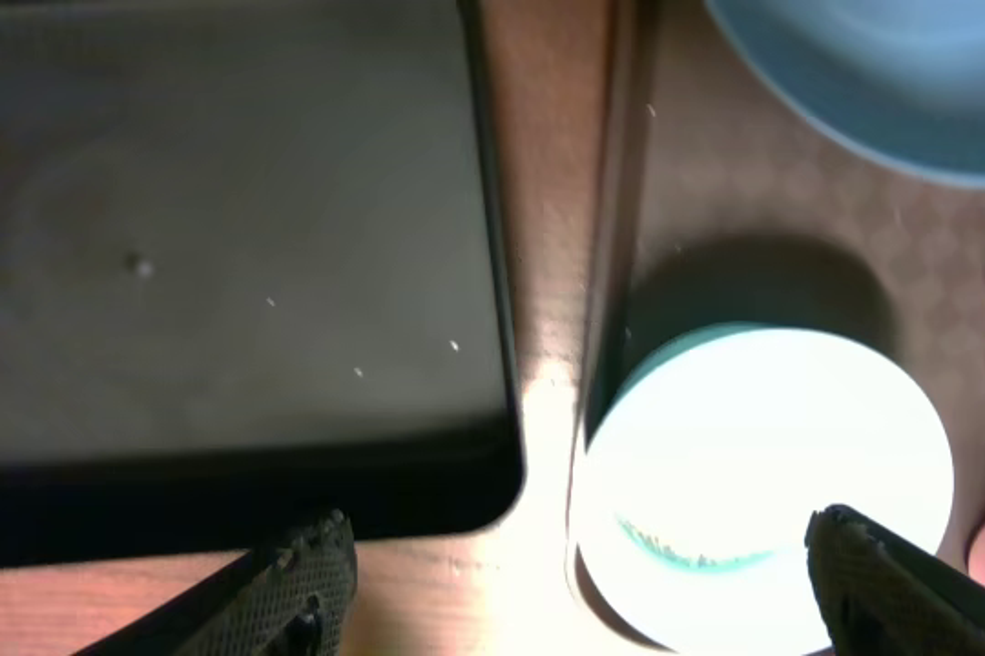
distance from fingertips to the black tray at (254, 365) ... 7 in
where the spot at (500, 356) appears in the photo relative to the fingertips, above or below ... above
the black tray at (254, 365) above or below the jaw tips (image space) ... above
